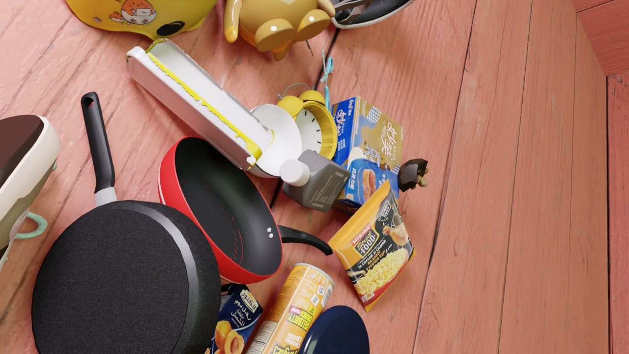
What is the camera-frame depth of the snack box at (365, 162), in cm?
87.3
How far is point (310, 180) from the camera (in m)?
0.687
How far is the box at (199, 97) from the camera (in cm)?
59.0
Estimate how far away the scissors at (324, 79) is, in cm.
84.1
